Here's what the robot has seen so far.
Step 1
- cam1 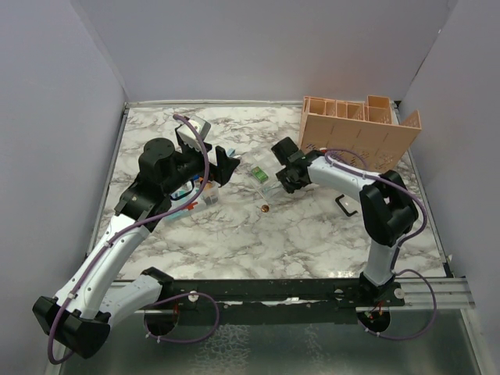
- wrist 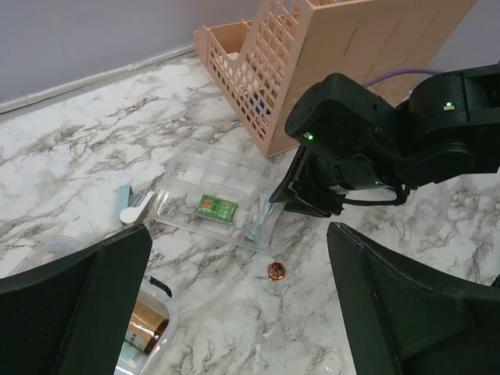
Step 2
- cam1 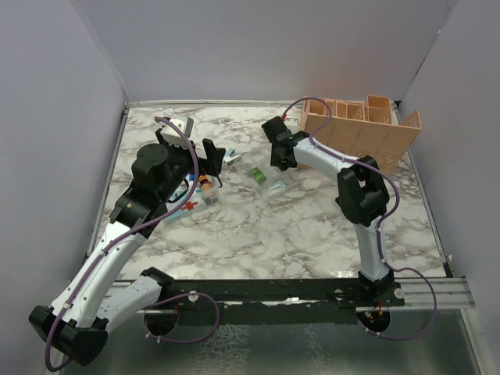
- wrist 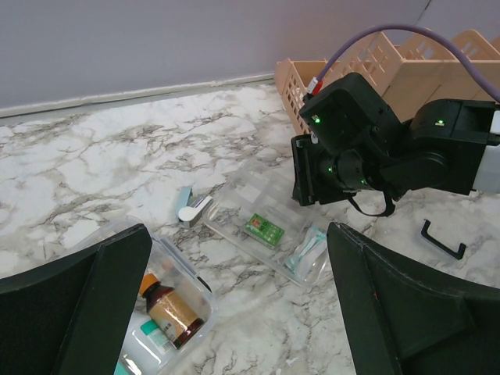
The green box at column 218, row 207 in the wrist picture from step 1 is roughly 0.037m across.
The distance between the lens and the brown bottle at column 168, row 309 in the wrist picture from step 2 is 0.375m.
